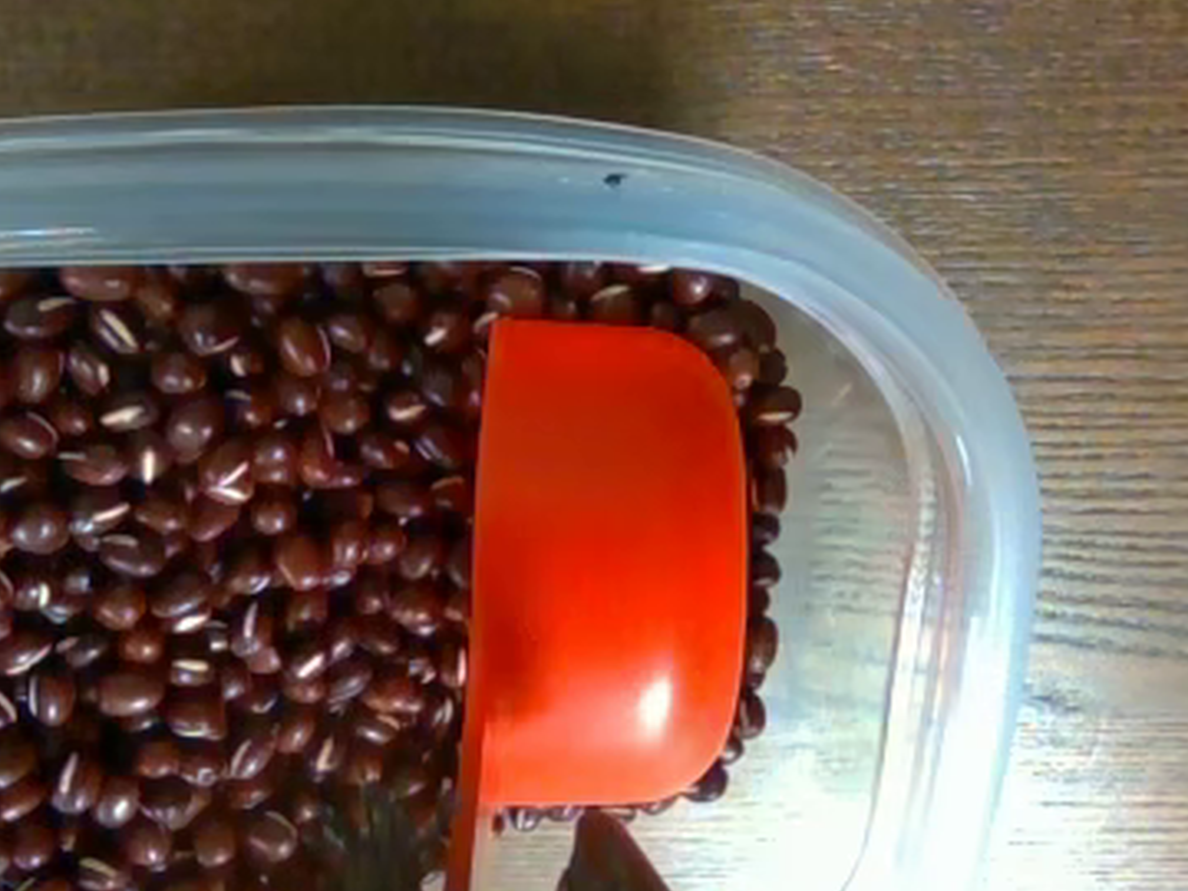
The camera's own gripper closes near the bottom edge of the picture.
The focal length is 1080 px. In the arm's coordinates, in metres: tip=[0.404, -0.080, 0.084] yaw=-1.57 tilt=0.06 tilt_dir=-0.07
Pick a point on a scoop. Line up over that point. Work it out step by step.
Scoop: pixel (615, 519)
Going straight down, the gripper lands at: (504, 750)
Offset right in the picture ≈ 0.011 m
Offset up in the picture ≈ 0.022 m
Picture right, in the arm's axes = (cos(yaw), sin(yaw)) = (cos(-1.57), sin(-1.57)) = (0.001, -1.000)
Picture up, in the arm's axes = (-sin(yaw), cos(yaw)) = (1.000, 0.001)
Move = offset right · picture right + offset up · picture up = 0.011 · (0.001, -1.000) + 0.022 · (1.000, 0.001) = (0.022, -0.011) m
New position = tip + move = (0.404, -0.080) + (0.022, -0.011) = (0.426, -0.091) m
Length of the move = √(0.022² + (-0.011)²) = 0.025 m
Already lined up (within 0.02 m)? 0.025 ≥ 0.02, so no
